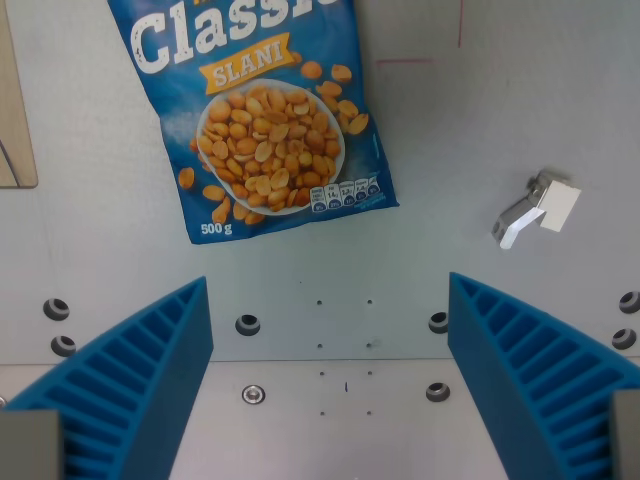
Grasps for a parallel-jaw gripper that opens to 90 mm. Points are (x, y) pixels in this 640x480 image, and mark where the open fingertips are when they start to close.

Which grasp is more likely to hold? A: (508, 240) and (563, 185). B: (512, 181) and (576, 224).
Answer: B

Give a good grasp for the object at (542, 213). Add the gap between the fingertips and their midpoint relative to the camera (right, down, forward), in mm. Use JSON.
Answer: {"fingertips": [[508, 191], [560, 234]], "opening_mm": 50, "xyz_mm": [142, -22, 407]}

